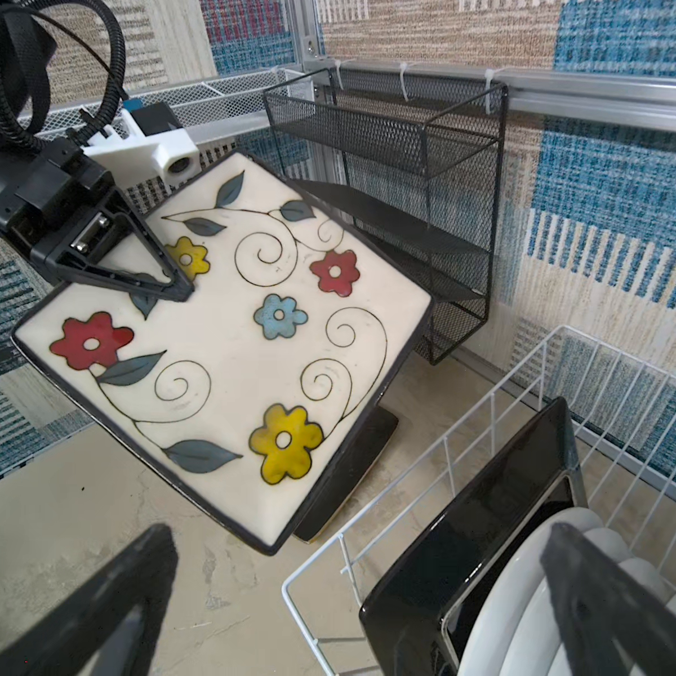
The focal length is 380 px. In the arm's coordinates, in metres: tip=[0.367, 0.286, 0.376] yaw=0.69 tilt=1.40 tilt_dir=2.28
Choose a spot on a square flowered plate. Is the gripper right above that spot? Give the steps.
Square flowered plate: at (233, 383)
Spot straight below the gripper: below the picture
Gap right in the picture ~ -0.098 m
Gap up in the picture ~ 0.147 m
Picture right, in the arm's axes = (cos(yaw), sin(yaw)) = (cos(0.69), sin(0.69)) = (0.771, 0.637)
Picture up, in the arm's axes = (-sin(yaw), cos(yaw)) = (-0.637, 0.771)
Move = gap right * picture right + gap up * picture up = -0.098 * (0.771, 0.637) + 0.147 * (-0.637, 0.771) = (-0.169, 0.051) m
Target = tip + move = (0.367, 0.286) + (-0.169, 0.051) = (0.198, 0.337) m
Length of the move = sqrt((-0.169)**2 + 0.051**2) = 0.177 m
Lined up (within 0.02 m)? 0.177 >= 0.02, so no
